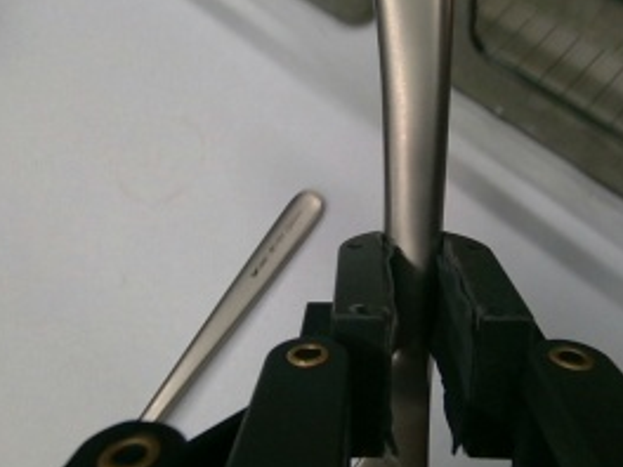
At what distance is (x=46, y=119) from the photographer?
245 millimetres

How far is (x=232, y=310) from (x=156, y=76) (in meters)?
0.116

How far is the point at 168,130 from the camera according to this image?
223 millimetres

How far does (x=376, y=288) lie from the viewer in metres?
0.075

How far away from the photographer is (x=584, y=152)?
159 millimetres

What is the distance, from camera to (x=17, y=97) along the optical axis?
255 mm

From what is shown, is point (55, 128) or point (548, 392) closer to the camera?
point (548, 392)

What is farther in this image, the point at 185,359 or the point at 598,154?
the point at 185,359

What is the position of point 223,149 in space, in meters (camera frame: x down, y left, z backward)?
(-0.034, 0.035, -0.212)

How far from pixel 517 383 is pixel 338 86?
16.2cm

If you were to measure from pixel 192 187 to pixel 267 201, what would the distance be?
0.110 feet

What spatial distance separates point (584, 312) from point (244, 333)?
113 mm

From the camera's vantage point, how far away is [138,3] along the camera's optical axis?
25.5 cm

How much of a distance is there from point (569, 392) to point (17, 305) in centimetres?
21.4

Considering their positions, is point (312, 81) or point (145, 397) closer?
point (145, 397)

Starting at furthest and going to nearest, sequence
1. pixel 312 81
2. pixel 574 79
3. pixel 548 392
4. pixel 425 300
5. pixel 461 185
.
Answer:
pixel 312 81 → pixel 461 185 → pixel 574 79 → pixel 425 300 → pixel 548 392

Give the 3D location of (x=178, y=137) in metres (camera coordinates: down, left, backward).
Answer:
(-0.040, 0.055, -0.220)

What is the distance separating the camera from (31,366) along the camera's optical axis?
7.96 inches

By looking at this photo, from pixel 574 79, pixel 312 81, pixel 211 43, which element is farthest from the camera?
pixel 211 43

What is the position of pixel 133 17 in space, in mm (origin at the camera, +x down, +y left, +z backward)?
(-103, 84, -252)

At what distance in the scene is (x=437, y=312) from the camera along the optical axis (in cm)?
8.5

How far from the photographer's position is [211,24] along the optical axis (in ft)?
0.778

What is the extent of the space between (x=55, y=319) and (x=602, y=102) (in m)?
0.205
